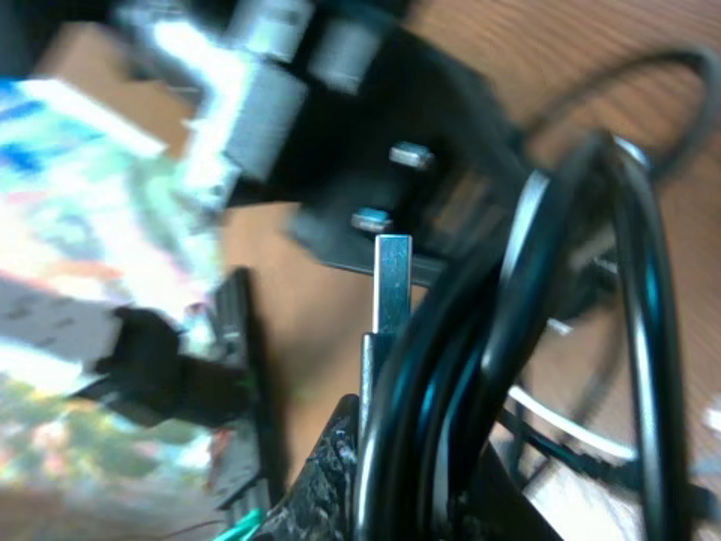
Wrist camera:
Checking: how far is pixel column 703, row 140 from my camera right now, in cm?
The camera is 28.7 centimeters from pixel column 703, row 140.
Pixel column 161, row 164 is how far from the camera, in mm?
I'd estimate 924 millimeters.
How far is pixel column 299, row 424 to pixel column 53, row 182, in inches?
That's roughly 28.9 inches.
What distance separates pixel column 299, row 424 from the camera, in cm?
Somewhere near 45.3 centimeters.
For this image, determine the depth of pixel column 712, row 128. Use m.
It's roughly 0.285 meters from the lens.
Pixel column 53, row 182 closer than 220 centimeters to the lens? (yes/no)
yes
